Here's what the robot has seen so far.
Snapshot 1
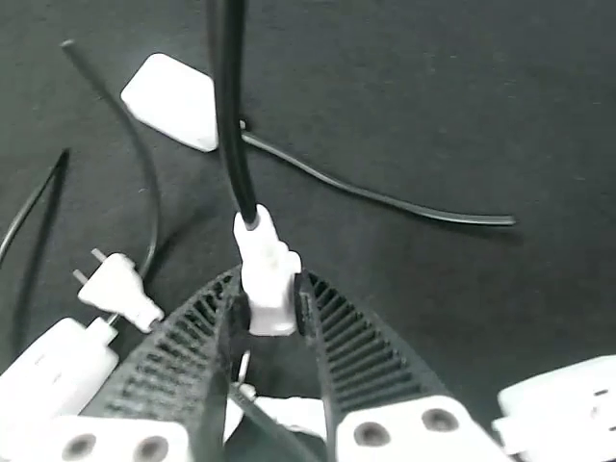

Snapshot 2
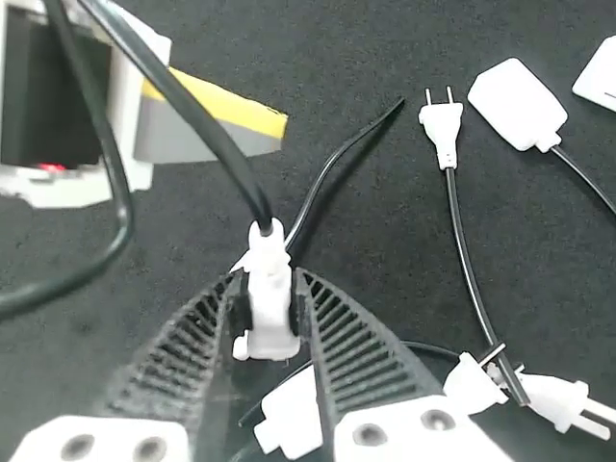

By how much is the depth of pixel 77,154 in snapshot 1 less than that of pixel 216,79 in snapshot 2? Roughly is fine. 60 mm
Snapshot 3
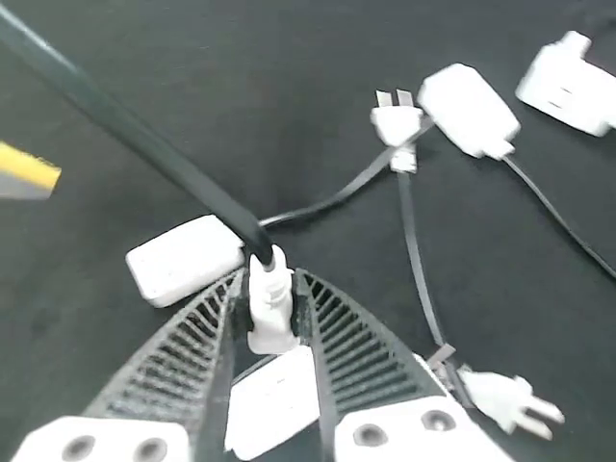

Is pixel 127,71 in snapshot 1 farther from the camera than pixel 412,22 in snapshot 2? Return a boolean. false
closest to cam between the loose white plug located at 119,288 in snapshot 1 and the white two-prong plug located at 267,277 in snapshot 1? the white two-prong plug
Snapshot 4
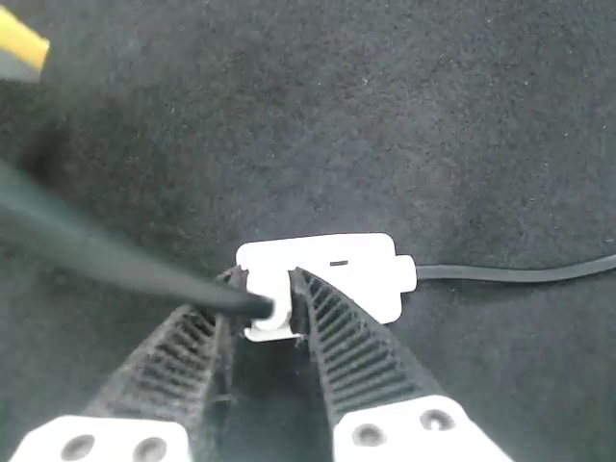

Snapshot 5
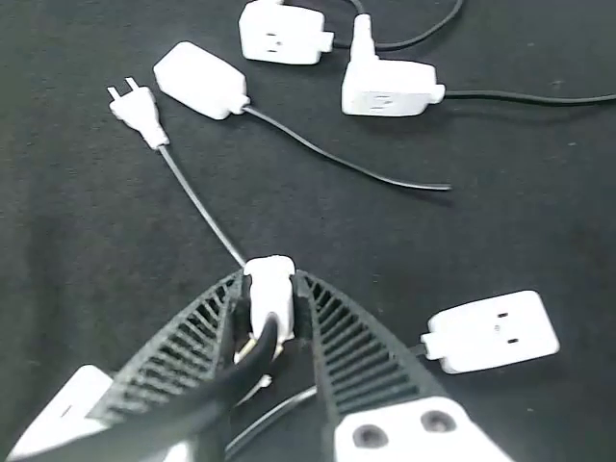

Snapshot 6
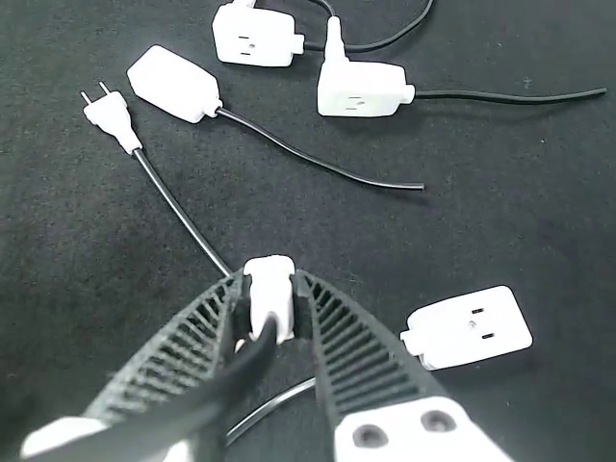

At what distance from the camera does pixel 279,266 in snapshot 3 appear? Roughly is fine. approx. 122 mm
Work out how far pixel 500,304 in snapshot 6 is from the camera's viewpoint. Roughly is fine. approx. 202 mm
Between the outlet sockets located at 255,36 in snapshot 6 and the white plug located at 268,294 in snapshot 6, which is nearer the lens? the white plug
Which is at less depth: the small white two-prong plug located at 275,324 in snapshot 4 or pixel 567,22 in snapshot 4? the small white two-prong plug located at 275,324 in snapshot 4
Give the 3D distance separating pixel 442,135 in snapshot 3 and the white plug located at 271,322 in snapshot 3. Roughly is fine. approx. 188 mm
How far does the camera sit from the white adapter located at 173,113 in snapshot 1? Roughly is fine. approx. 217 mm
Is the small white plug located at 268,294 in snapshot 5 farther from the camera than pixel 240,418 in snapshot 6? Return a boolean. false
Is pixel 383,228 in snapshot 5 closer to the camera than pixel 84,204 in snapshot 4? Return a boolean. false
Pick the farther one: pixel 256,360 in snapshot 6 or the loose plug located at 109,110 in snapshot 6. the loose plug located at 109,110 in snapshot 6
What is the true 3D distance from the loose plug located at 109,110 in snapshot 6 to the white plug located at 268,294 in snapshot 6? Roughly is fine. approx. 206 mm
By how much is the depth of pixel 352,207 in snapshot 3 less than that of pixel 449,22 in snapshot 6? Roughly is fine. 64 mm
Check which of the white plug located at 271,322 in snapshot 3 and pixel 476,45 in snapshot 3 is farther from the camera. pixel 476,45 in snapshot 3
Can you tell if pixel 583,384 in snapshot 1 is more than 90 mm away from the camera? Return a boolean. true
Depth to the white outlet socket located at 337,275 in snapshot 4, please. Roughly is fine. approx. 144 mm
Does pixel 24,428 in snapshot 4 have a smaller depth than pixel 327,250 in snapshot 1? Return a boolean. true
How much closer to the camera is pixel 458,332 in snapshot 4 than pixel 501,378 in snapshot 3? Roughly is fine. 55 mm
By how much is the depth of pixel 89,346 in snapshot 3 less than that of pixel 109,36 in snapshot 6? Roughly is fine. 91 mm
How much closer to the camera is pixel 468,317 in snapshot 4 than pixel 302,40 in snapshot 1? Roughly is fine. 96 mm
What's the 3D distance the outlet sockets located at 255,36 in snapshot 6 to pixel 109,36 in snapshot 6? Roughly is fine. approx. 114 mm
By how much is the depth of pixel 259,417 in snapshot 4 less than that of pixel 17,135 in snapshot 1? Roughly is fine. 107 mm
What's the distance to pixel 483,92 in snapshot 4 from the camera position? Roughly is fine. approx. 168 mm
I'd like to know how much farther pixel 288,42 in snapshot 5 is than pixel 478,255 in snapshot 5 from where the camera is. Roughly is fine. approx. 41 mm
